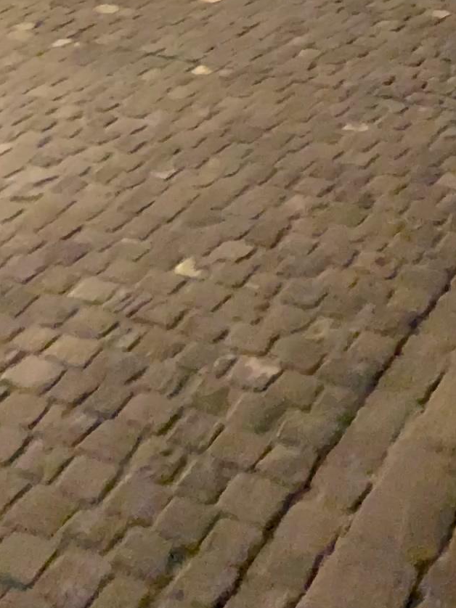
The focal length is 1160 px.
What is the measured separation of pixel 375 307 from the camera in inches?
100.0

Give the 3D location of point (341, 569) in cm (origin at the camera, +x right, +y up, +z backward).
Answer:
(18, -41, -188)

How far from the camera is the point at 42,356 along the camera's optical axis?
236 cm

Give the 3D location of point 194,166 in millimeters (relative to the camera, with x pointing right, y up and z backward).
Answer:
(-89, 372, -3130)

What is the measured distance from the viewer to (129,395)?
2.26 metres

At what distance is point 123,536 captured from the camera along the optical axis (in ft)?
6.36

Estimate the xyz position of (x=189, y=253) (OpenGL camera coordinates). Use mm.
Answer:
(-90, 118, -2726)

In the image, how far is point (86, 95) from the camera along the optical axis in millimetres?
3561

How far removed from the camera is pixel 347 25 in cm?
416

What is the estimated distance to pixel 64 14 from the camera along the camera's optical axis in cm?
427

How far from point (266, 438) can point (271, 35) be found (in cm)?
225

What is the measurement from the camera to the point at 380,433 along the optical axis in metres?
2.18

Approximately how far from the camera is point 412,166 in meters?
3.15
